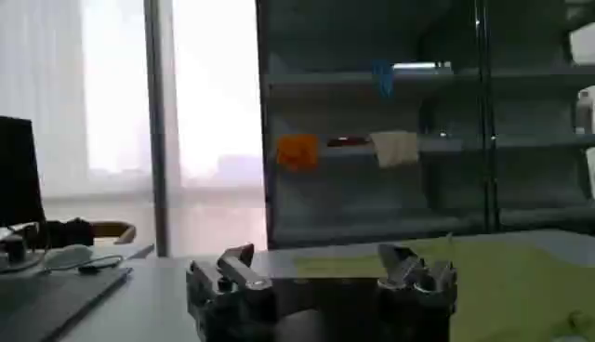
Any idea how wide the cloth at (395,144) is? 0.190 m.
